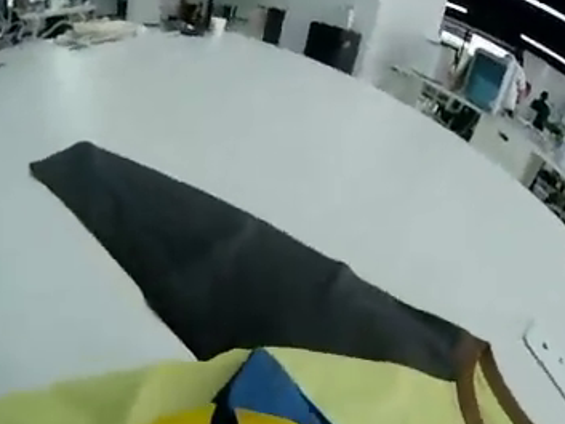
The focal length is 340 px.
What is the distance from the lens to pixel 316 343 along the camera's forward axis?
21.3 cm

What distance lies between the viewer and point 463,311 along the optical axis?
0.281 meters

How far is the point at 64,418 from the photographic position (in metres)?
0.123

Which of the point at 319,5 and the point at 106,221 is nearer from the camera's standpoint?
the point at 106,221

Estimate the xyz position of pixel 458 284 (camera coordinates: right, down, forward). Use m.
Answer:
(0.184, 0.066, 0.311)

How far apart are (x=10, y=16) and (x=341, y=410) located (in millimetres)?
6391

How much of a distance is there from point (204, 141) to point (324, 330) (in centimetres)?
28.8

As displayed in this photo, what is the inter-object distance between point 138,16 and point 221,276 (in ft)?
21.310

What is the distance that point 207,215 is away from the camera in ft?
0.963

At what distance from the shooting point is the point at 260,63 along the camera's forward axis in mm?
919

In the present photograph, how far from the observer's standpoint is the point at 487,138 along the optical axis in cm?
184.1

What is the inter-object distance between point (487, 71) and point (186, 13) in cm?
538.6

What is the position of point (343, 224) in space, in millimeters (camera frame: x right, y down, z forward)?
(61, 12, 338)

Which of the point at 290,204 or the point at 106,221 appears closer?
the point at 106,221

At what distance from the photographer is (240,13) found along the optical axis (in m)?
4.857

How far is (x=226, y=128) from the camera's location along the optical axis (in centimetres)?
46.4

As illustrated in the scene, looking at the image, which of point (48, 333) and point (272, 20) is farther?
point (272, 20)
